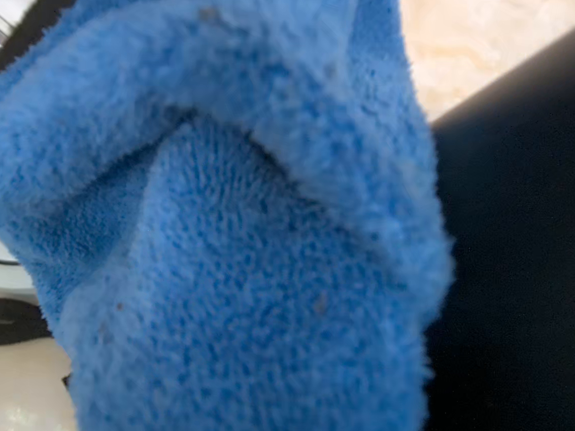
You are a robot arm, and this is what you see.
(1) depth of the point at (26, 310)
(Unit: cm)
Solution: I'd say 11.5 centimeters.
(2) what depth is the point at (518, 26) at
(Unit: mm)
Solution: About 299 millimeters.
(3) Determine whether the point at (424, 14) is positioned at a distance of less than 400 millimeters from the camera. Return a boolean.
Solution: True
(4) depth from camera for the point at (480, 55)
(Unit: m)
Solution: That's 0.274 meters.
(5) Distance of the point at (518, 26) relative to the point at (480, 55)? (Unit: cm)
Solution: Close to 5.1 centimeters.
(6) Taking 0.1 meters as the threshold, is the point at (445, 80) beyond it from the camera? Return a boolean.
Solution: True
